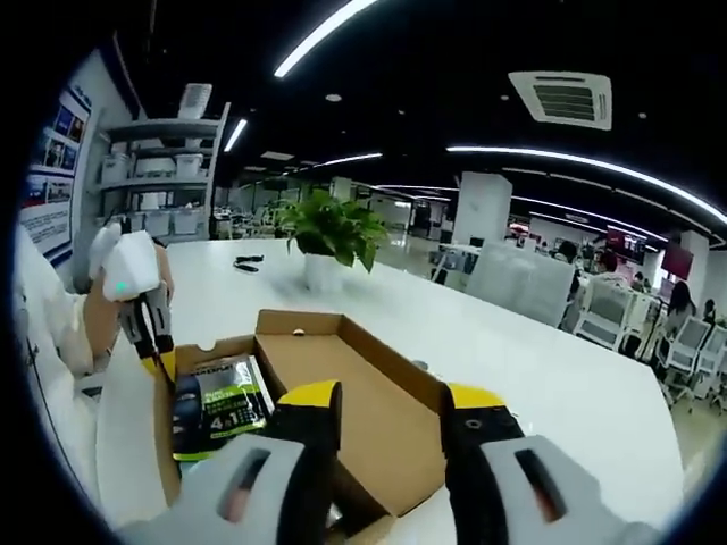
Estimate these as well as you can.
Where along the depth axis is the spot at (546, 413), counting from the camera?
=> Its depth is about 11.8in.
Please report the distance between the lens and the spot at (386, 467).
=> Its depth is about 5.9in.
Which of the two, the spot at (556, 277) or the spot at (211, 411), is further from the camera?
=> The spot at (556, 277) lies farther out.
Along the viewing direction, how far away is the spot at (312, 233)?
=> 26.6in.
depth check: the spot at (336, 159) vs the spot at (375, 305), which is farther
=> The spot at (336, 159) is the farther one.
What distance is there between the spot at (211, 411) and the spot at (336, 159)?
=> Looks like 208.7in.
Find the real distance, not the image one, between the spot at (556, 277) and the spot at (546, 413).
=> That's roughly 25.6in.
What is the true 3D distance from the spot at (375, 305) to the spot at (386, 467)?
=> 22.5in
